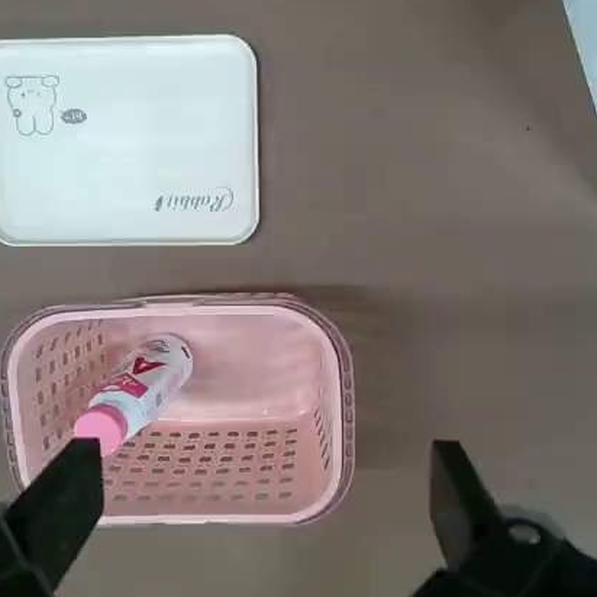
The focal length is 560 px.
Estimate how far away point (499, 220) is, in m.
0.61
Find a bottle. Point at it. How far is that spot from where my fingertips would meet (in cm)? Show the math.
Where the fingertips would meet: pixel (269, 448), depth: about 15.6 cm
Bottle: pixel (135, 389), depth: about 49.3 cm
Ahead = object depth - fingertip depth = 49.3 - 15.6 = 33.7 cm
Right of the fingertips: about -13.6 cm
Down from the fingertips: about 5.8 cm
Total distance = sqrt(ahead^2 + right^2 + down^2) = sqrt(33.7^2 + (-13.6)^2 + 5.8^2) = 36.8 cm
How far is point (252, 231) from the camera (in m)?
0.62
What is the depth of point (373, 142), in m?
0.60
